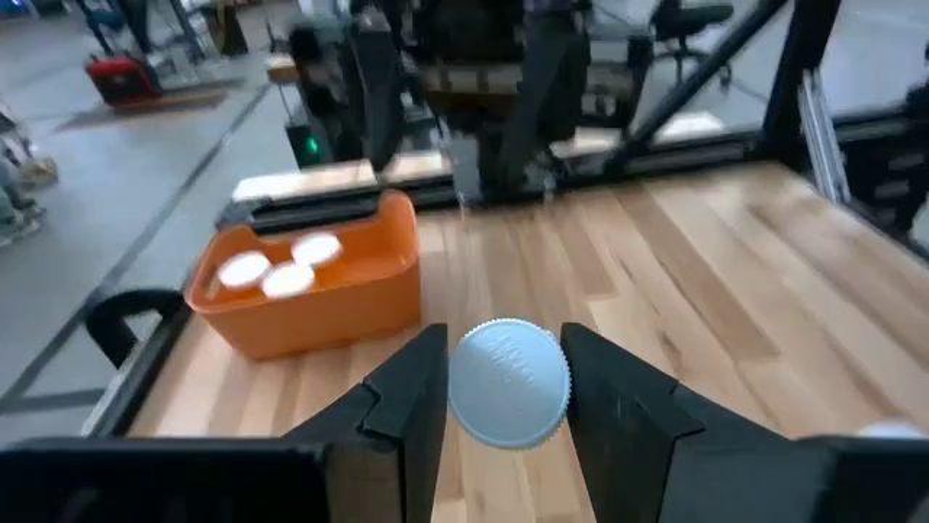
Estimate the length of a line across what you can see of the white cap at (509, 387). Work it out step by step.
Physical size ~ 2.5 cm
Edges: (509, 318), (509, 448)
Size in the image = 448 - 318 = 130 px
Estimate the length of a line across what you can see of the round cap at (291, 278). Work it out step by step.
Physical size ~ 4.5 cm
Edges: (262, 288), (313, 271)
Size in the image = sqrt((313 - 262)**2 + (288 - 271)**2) = 54 px
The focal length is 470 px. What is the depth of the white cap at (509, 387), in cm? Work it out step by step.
Depth = focal length * physical size / size in the image = 470 * 2.5 / 130 = 9.0 cm
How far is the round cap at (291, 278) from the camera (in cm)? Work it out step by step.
Depth = focal length * physical size / size in the image = 470 * 4.5 / 54 = 39.2 cm
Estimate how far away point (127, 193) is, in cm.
275.7
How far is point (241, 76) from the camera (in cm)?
448.3
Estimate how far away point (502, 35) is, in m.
0.238
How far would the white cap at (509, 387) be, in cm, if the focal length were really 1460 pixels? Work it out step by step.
Depth = focal length * physical size / size in the image = 1460 * 2.5 / 130 = 28.1 cm
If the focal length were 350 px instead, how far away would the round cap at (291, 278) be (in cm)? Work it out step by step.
Depth = focal length * physical size / size in the image = 350 * 4.5 / 54 = 29.2 cm
